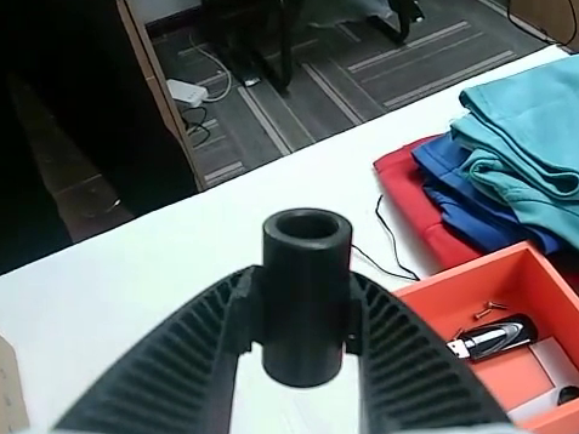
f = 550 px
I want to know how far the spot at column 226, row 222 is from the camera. 470 millimeters
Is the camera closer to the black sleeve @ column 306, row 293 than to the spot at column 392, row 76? yes
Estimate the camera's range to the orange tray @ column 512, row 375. 335 millimeters
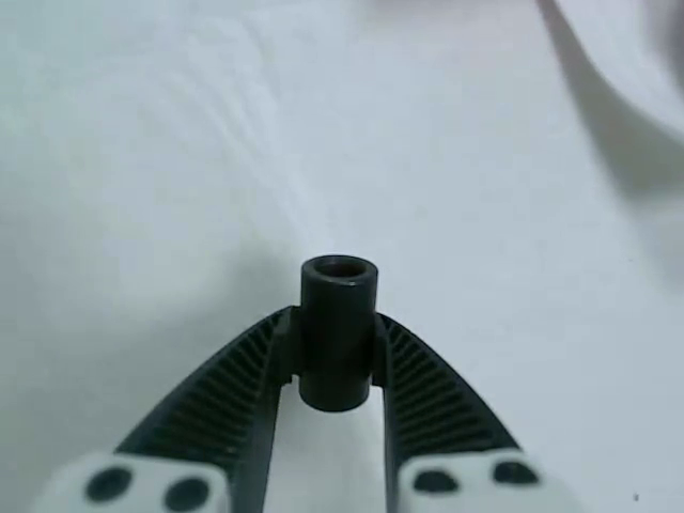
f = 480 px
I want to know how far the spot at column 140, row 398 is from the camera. 147 millimeters
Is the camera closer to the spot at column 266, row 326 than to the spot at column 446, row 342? yes
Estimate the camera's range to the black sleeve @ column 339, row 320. 120 millimeters
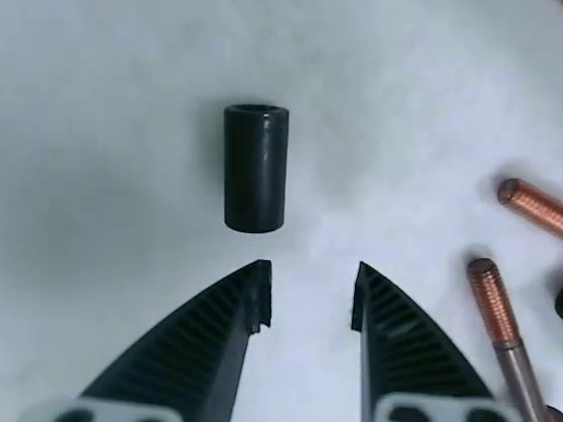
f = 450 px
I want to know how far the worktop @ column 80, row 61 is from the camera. 130 millimeters
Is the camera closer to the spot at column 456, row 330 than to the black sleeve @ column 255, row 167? no
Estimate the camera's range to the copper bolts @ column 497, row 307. 141 millimeters
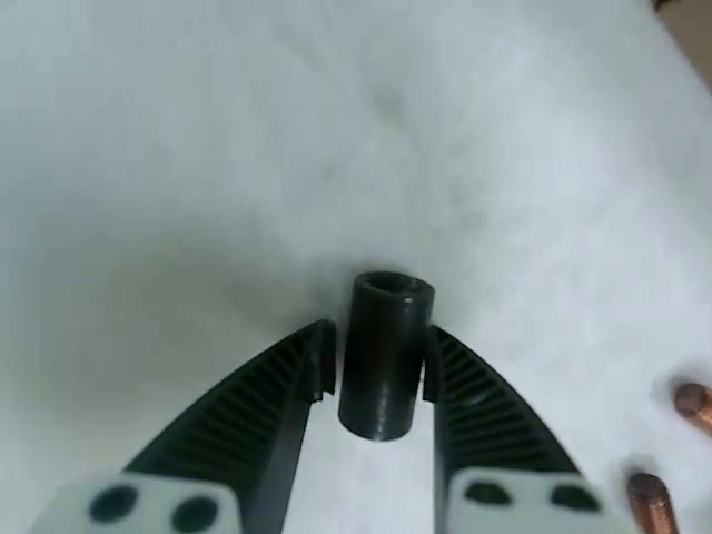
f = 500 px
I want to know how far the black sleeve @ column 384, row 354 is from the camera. 113 millimeters
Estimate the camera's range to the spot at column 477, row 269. 116 millimeters
